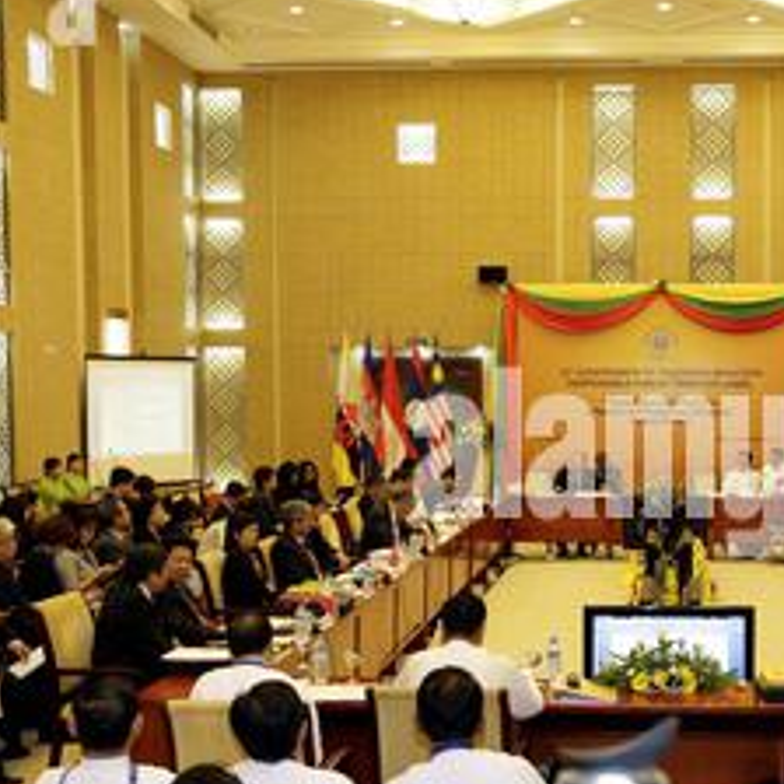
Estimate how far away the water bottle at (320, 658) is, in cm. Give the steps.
Edge pixels: (321, 633), (323, 683)
Physical size: about 20.7 cm
Apparent size = sqrt((323 - 321)^2 + (683 - 633)^2) = 50 px
Focal length: about 1560 px
Depth = focal length * physical size / apparent size = 1560 * 20.7 / 50 = 645.8 cm
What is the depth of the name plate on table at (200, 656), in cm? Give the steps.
Edge pixels: (163, 655), (230, 656)
Physical size: about 26.5 cm
Apparent size = sqrt((230 - 163)^2 + (656 - 655)^2) = 67 px
Depth = focal length * physical size / apparent size = 1560 * 26.5 / 67 = 617.0 cm
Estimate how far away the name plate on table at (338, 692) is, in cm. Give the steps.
Edge pixels: (299, 690), (368, 694)
Physical size: about 24.8 cm
Apparent size = sqrt((368 - 299)^2 + (694 - 690)^2) = 69 px
Depth = focal length * physical size / apparent size = 1560 * 24.8 / 69 = 560.7 cm
